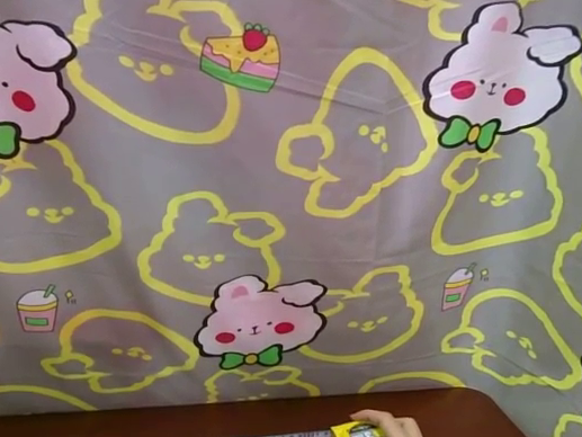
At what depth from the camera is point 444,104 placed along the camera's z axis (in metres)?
0.723

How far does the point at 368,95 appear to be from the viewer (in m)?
0.686

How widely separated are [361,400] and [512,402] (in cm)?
23.6

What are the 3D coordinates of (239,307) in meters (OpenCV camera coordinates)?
(-0.074, 0.142, 0.755)

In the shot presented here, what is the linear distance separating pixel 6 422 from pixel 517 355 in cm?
81.5

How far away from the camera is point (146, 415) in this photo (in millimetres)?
828

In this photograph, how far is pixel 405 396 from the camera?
37.38 inches

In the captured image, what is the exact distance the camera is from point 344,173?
27.23 inches

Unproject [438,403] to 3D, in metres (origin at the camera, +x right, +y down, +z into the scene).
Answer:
(0.255, 0.358, 0.936)

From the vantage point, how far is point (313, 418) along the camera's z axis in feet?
2.848

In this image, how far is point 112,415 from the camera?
81.5cm

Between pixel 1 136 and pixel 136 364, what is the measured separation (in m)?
0.403

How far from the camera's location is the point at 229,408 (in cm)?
87.2

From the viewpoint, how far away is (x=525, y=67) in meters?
0.756

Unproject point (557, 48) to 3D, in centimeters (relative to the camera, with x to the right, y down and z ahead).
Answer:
(31.8, -22.5, 73.6)

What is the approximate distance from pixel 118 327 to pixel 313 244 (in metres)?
0.309
